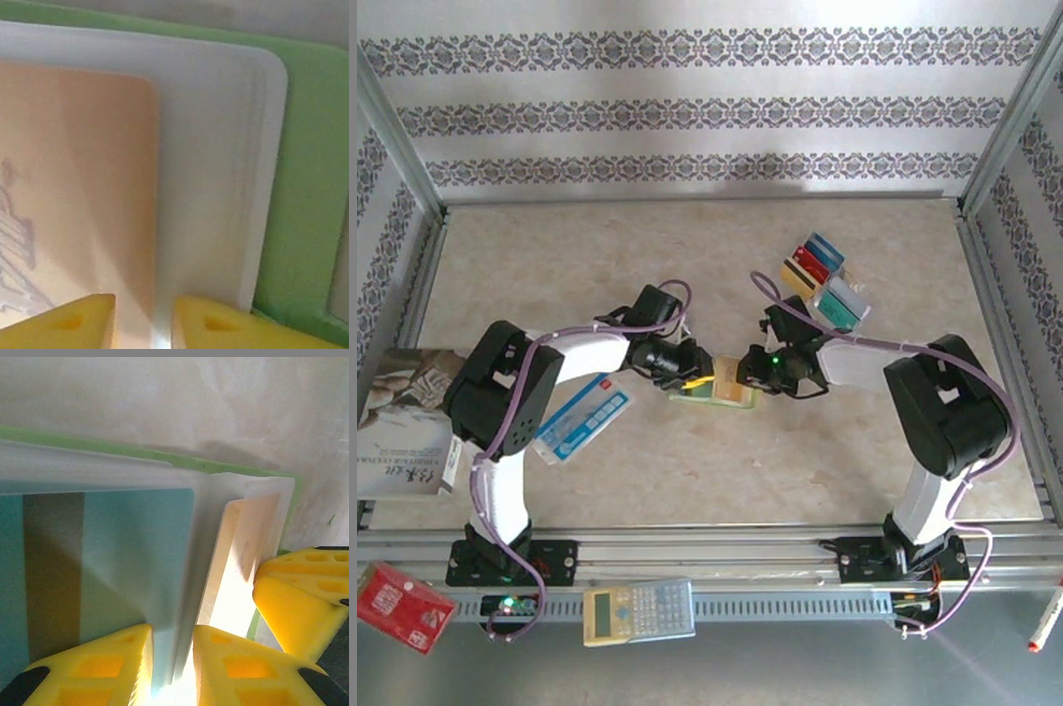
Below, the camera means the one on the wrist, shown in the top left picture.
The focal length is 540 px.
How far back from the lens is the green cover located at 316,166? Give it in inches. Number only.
3.1
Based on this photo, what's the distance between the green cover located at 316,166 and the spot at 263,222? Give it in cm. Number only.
1.2
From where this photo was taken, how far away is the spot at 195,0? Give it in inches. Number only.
3.1
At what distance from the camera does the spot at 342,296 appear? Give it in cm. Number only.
8.3
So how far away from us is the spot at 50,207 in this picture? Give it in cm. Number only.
9.6
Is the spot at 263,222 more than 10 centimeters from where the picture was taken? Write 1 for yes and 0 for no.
0
